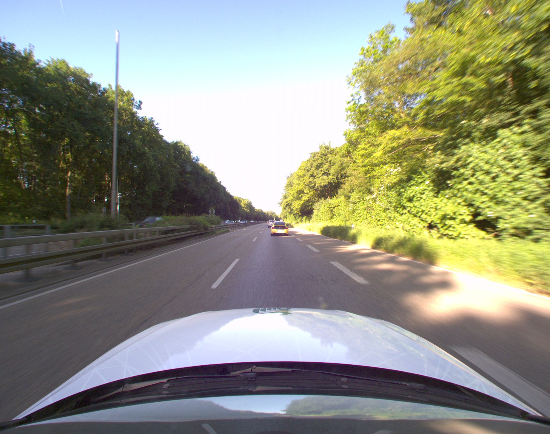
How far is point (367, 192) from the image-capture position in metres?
24.3

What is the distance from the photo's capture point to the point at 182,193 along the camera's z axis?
2470 inches

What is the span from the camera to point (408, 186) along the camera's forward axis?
15151mm

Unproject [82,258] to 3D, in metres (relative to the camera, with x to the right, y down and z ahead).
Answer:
(-6.62, 1.42, 7.85)

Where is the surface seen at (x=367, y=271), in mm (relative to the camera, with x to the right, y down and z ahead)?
(2720, 1585, 6972)

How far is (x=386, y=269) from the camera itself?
7.31 m

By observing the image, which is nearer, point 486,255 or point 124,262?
point 486,255

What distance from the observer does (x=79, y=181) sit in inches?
1255

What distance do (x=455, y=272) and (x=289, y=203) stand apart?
182 ft

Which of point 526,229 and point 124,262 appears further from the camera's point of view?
point 526,229

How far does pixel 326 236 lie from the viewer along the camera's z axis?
73.4 feet

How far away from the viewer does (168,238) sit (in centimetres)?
1262

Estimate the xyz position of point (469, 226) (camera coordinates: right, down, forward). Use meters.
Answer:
(9.10, 0.42, 11.28)

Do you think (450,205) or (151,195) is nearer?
(450,205)

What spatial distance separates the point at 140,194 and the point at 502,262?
46773mm

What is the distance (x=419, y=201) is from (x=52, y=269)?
16.8 metres

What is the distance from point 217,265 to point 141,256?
12.9 feet

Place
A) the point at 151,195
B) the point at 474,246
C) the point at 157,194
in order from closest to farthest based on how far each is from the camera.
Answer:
the point at 474,246 → the point at 151,195 → the point at 157,194

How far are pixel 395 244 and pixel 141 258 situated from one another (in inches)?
434

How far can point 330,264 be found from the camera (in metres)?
8.03

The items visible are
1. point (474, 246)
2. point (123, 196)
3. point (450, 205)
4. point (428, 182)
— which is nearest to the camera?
point (474, 246)

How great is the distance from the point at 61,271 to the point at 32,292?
1905mm

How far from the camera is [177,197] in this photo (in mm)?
54970
